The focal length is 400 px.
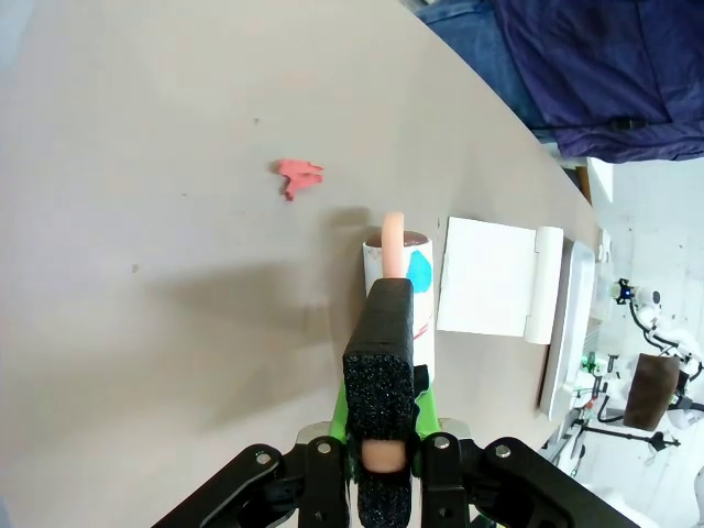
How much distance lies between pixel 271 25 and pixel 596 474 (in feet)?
14.089

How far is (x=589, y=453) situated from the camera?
10.244 ft

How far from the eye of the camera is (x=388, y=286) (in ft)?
0.564

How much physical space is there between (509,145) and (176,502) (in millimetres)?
488

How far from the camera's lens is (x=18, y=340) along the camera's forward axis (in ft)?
0.396

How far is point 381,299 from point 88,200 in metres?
0.129

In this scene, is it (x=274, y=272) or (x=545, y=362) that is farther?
(x=545, y=362)

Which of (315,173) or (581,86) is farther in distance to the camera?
(581,86)

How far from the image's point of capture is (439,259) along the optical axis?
34.4 cm

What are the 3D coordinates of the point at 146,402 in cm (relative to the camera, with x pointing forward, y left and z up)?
(16.7, 9.9, -6.3)

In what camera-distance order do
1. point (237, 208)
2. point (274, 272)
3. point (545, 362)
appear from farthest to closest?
1. point (545, 362)
2. point (274, 272)
3. point (237, 208)

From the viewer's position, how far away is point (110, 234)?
150mm

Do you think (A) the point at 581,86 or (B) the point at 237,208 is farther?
(A) the point at 581,86

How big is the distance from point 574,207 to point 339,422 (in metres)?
0.828

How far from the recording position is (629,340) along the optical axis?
9.069 ft

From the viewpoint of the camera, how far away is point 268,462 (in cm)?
9.0

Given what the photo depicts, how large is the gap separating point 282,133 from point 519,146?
0.383 metres

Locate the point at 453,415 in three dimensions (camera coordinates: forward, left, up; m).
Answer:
(0.406, -0.110, -0.158)

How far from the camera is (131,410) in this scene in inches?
6.35

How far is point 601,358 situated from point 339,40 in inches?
111.69

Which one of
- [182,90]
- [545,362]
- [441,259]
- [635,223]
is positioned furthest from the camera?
[635,223]

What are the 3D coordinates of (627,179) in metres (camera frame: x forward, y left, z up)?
(3.071, -2.582, 0.844)

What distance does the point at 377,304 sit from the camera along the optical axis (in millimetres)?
150
